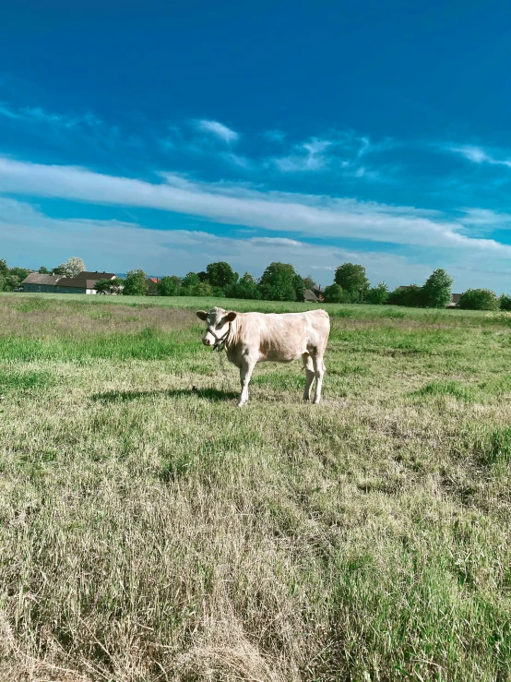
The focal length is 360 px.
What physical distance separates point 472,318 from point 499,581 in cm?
4228

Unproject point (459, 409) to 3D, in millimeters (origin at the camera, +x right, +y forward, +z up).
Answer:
(3870, 6883, -1293)

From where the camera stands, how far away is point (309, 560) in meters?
2.73

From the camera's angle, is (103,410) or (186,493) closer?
(186,493)

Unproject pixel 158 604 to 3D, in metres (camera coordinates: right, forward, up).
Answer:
(-0.57, 2.13, -1.55)

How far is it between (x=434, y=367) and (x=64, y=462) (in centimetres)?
1147

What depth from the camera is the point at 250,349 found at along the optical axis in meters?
7.23

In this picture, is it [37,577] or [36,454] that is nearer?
[37,577]

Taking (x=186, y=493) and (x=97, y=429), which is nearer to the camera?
(x=186, y=493)

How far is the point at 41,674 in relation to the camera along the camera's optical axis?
1.84 m

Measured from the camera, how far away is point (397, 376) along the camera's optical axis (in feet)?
35.7

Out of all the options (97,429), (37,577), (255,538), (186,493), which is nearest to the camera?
(37,577)

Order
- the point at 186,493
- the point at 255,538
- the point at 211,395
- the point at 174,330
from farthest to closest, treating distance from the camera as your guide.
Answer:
the point at 174,330 > the point at 211,395 > the point at 186,493 > the point at 255,538

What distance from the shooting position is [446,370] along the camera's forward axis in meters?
11.8

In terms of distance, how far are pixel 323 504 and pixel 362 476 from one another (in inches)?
36.9

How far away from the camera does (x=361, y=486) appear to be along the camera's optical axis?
410cm

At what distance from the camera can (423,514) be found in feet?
11.3

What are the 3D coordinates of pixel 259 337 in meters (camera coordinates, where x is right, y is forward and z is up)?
(0.08, 7.37, 0.07)

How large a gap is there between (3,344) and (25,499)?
32.7ft

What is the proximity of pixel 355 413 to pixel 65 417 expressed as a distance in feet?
16.1

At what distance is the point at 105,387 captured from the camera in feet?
26.7

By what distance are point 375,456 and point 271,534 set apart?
92.7 inches

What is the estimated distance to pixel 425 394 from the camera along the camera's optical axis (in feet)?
26.9
